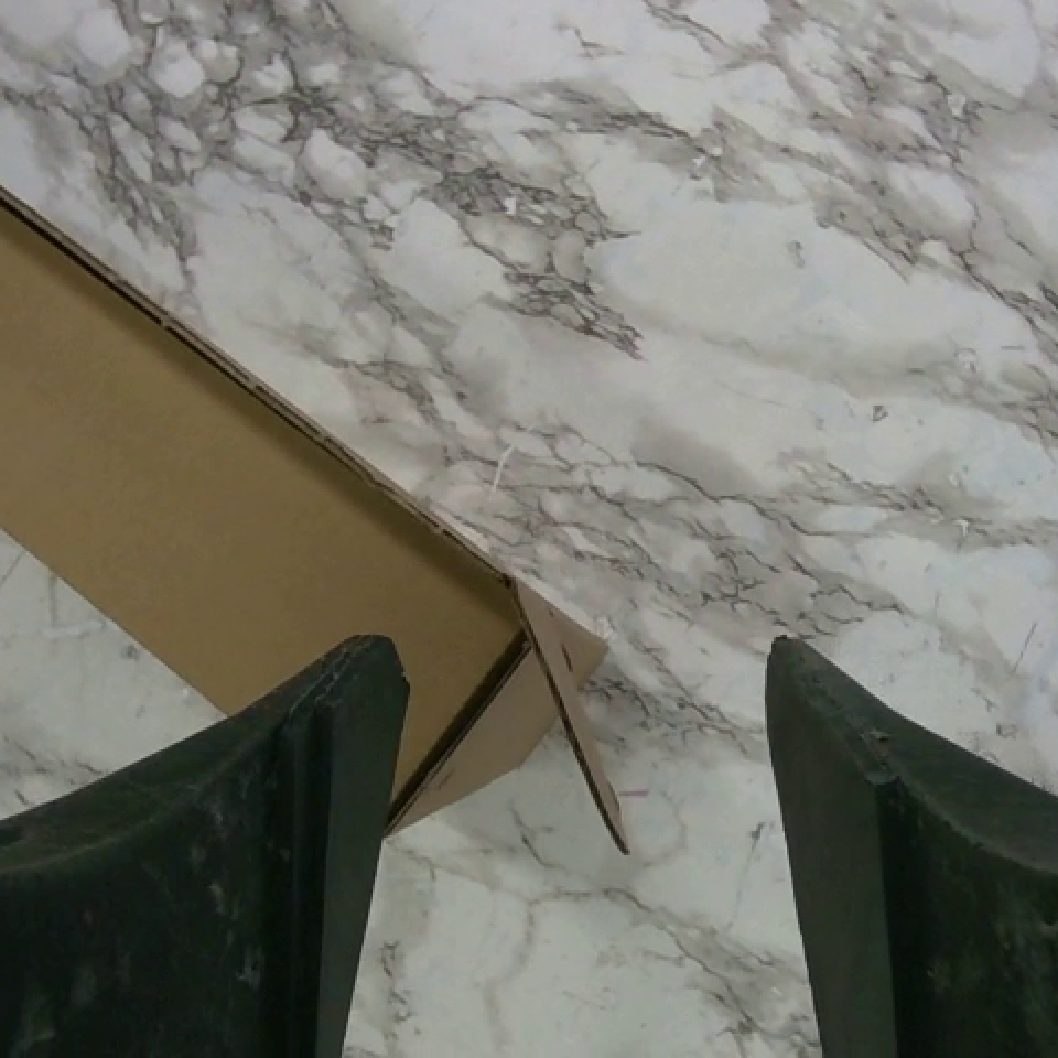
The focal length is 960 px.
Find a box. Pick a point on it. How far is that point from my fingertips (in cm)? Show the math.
Where the fingertips would meet: at (580, 656), depth ≈ 14.9 cm
Box: at (190, 501), depth ≈ 21.5 cm
Ahead = object depth - fingertip depth = 21.5 - 14.9 = 6.6 cm
Right of the fingertips ≈ -9.0 cm
Down from the fingertips ≈ -2.6 cm
Straight-line distance = √(ahead² + right² + down²) = √(6.6² + (-9.0)² + (-2.6)²) = 11.5 cm
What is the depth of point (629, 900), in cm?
36.9
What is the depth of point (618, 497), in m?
0.40
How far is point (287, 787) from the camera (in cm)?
9.6
